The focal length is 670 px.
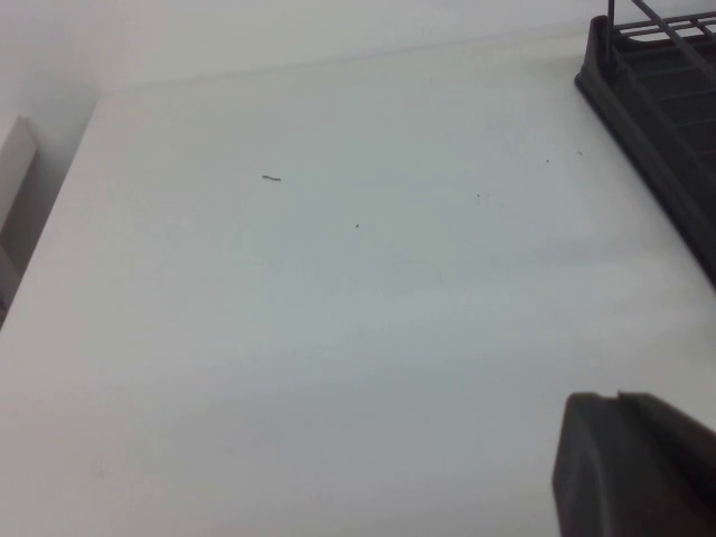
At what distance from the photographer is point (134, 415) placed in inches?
12.20

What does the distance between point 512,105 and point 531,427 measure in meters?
0.268

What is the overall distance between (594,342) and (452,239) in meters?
0.099

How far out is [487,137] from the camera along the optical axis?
44.9cm

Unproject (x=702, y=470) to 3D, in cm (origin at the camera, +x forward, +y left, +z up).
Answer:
(8.7, -4.4, -2.5)

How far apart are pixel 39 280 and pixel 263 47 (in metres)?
0.261

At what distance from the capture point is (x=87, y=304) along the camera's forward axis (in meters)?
0.369

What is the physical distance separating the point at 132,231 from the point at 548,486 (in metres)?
0.282

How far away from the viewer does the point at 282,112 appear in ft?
1.657

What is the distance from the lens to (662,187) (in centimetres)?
37.5

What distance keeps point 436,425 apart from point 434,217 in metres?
0.144

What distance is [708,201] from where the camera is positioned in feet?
1.119

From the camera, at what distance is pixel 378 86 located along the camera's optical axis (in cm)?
51.8

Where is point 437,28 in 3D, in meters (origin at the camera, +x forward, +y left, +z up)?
(0.542, -0.067, 0.199)

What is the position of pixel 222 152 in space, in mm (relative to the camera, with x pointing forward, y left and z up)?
(472, 92, 87)

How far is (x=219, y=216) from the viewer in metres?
0.416

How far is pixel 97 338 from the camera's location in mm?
349

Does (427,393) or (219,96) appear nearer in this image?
(427,393)

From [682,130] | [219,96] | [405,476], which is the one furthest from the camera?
[219,96]

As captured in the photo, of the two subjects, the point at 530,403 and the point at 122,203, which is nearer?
the point at 530,403

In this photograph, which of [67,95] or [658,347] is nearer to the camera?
[658,347]

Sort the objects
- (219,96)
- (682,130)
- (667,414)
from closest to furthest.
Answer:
1. (667,414)
2. (682,130)
3. (219,96)

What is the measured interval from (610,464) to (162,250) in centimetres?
34.7
